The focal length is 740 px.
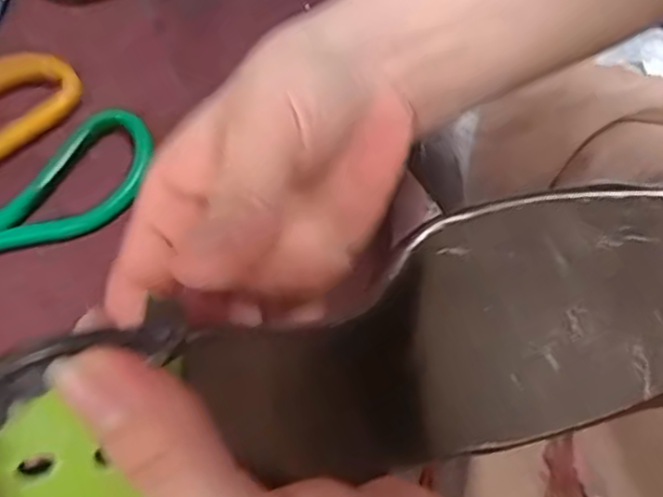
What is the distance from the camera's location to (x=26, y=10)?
1.457 feet

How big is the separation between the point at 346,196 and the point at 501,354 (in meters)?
0.075

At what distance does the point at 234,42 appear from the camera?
44.4 centimetres

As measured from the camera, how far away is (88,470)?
0.166 metres

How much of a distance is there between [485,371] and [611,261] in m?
0.056

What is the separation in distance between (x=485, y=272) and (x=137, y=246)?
0.114m

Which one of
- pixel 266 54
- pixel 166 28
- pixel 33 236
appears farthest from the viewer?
pixel 166 28

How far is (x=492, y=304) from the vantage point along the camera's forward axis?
24.7cm

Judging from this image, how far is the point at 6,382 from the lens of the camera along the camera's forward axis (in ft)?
0.518

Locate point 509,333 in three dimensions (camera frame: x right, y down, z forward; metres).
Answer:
(0.060, 0.029, 0.248)

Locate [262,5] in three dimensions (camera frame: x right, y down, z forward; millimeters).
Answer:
(-42, -150, 460)

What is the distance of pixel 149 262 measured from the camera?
0.221 metres

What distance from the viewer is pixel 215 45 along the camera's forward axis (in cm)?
44.3

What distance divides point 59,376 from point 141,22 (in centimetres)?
34.0

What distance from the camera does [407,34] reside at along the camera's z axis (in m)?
0.253

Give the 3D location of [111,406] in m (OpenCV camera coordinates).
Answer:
(-0.047, 0.034, 0.156)

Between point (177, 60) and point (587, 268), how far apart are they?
0.283 m

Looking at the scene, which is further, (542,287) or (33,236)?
(33,236)

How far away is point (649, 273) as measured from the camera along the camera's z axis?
0.246 metres

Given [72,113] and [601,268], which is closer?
[601,268]

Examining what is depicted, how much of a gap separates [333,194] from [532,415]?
0.100m

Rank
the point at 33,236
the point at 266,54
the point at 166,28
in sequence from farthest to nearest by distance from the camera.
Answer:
the point at 166,28, the point at 33,236, the point at 266,54

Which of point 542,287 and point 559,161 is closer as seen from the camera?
point 542,287
